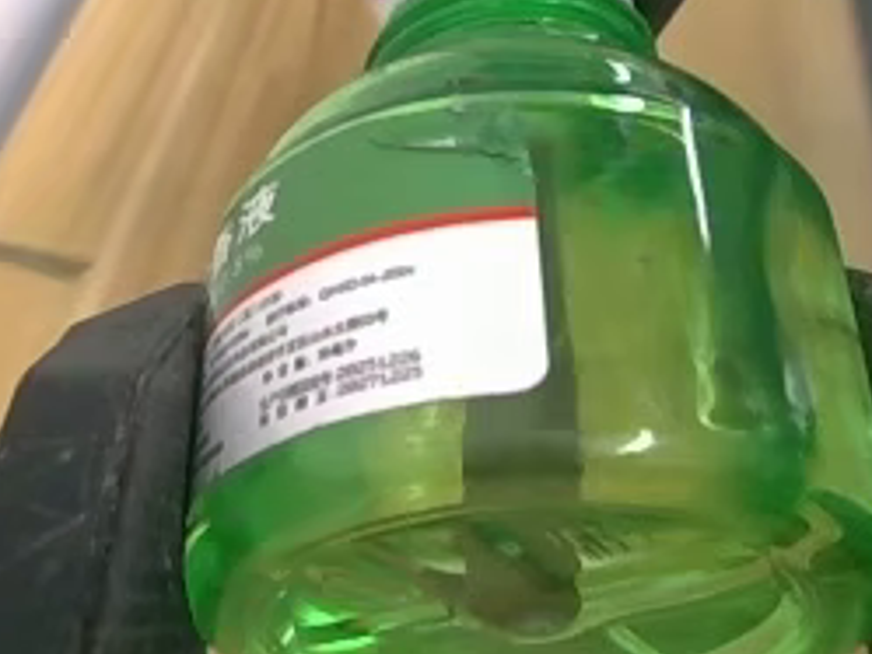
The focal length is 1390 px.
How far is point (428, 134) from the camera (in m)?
0.083
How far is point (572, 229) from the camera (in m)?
0.075
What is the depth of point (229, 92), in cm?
48.1
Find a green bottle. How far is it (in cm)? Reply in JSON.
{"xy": [541, 442], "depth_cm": 6.8}
